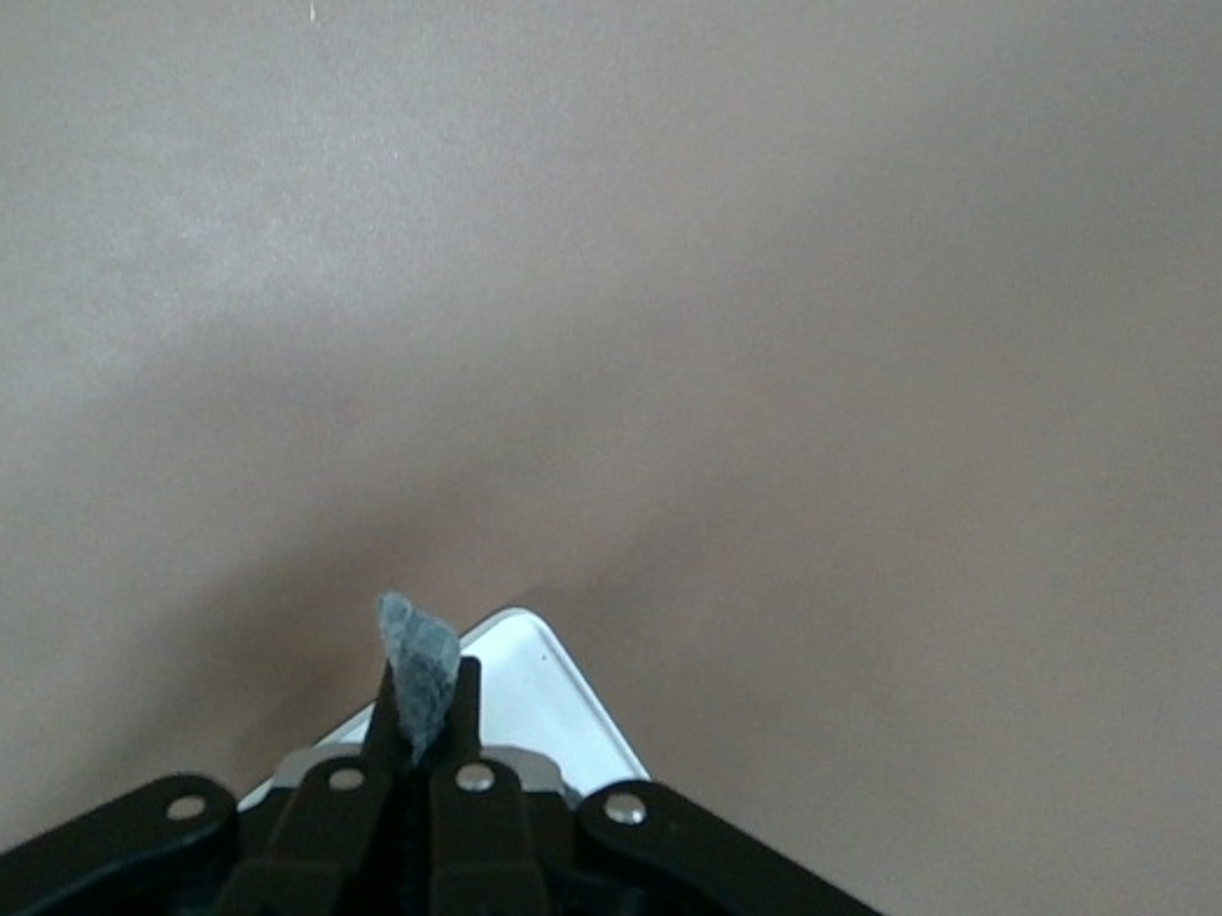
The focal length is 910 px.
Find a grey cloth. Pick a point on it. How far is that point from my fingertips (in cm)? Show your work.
Where the fingertips would meet: at (431, 707), depth ≈ 16.4 cm
Grey cloth: at (421, 646), depth ≈ 14.6 cm
Forward = object depth - fingertip depth = 14.6 - 16.4 = -1.8 cm
Right of the fingertips ≈ 0.0 cm
Down from the fingertips ≈ -1.7 cm
Straight-line distance = √(forward² + right² + down²) = √((-1.8)² + 0.0² + (-1.7)²) = 2.5 cm
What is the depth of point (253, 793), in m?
0.243
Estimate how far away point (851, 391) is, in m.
0.287
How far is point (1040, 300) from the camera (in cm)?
30.3
